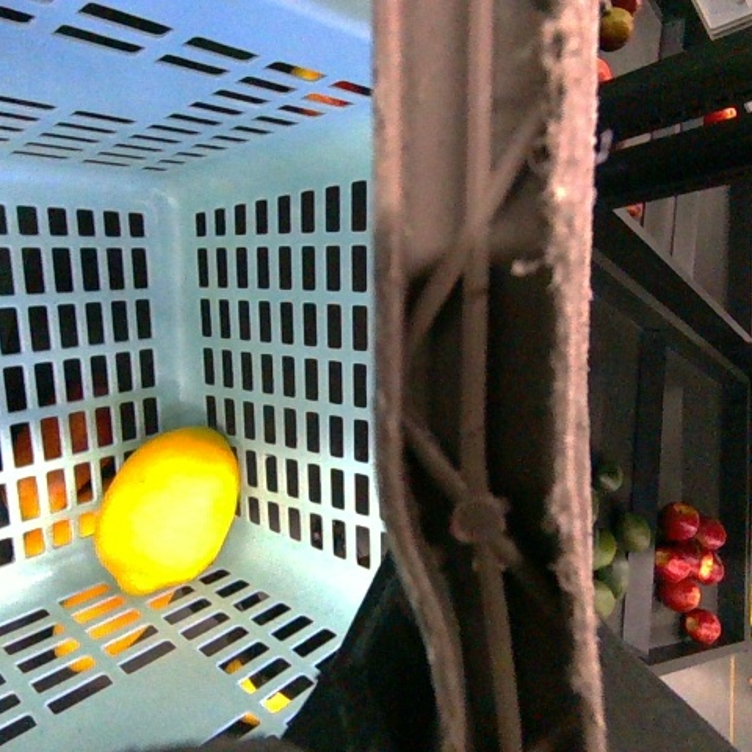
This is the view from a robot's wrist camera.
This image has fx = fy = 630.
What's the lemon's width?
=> A grasp on the lemon requires a jaw opening of about 62 millimeters.
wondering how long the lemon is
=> Judging from the image, the lemon is about 88 millimeters long.
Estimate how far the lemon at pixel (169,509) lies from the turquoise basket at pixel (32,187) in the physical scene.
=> Going straight from the turquoise basket to the lemon covers 159 millimeters.
